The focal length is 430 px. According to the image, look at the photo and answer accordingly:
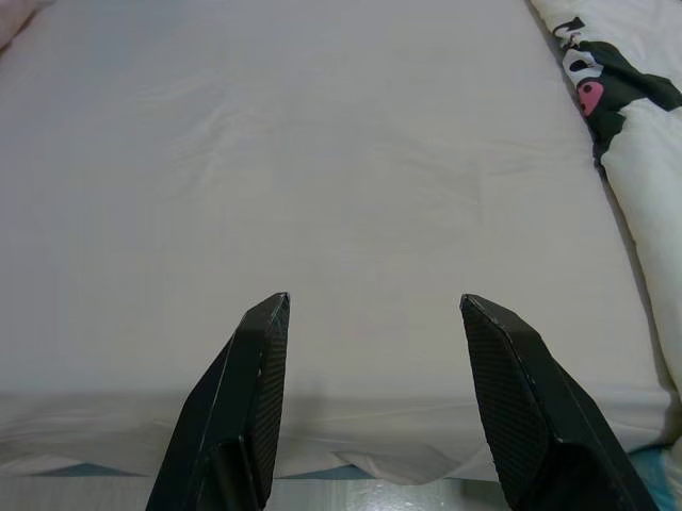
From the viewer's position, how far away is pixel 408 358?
31.7 cm

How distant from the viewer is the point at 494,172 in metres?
0.44

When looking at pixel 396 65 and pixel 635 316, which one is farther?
pixel 396 65

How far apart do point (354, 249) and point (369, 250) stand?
0.01m

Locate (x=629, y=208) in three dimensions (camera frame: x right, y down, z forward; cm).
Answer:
(27.6, -3.8, 40.2)

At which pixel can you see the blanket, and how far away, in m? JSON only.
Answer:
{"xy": [629, 117], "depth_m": 0.455}

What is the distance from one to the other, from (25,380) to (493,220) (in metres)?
0.40

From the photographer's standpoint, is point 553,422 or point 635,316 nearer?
point 553,422

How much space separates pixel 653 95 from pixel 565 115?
8.7cm

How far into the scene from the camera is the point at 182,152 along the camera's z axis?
435 millimetres

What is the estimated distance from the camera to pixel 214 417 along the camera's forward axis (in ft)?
0.23

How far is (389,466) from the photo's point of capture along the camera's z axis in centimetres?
42.6

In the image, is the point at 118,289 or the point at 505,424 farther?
the point at 118,289

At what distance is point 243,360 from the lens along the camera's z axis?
8.0 centimetres

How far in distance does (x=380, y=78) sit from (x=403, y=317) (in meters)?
0.33

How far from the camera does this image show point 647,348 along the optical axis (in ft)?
1.10

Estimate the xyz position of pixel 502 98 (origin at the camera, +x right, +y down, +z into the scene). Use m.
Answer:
(0.199, -0.181, 0.516)

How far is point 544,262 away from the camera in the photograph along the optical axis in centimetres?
37.7
